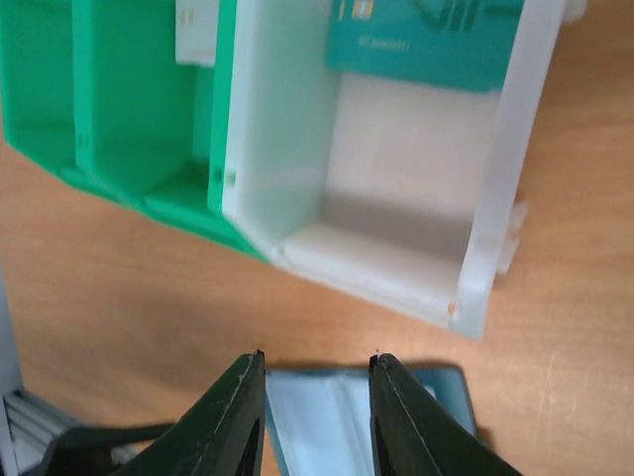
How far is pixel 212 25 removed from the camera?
0.781 feet

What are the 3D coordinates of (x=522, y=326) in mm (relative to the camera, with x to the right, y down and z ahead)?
(105, 46, 195)

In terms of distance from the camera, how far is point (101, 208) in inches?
15.23

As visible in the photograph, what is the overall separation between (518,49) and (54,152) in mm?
352

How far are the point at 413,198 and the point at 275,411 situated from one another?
0.602ft

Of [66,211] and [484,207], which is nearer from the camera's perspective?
[484,207]

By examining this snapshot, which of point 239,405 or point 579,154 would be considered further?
point 579,154

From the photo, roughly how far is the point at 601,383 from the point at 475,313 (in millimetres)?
91

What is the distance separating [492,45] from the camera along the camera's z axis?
16.4 cm

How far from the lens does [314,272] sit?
8.23 inches

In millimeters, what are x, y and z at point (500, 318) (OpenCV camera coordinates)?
(97, 43, 201)

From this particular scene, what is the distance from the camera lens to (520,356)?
198 mm

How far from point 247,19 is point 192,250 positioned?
0.674 ft

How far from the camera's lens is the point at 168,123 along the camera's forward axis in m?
0.274

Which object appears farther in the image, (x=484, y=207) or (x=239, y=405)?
(x=484, y=207)

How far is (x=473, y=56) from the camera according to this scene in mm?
169

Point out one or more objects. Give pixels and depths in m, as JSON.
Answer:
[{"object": "teal card", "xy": [426, 41], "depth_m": 0.178}]

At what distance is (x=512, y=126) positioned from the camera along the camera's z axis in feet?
0.374
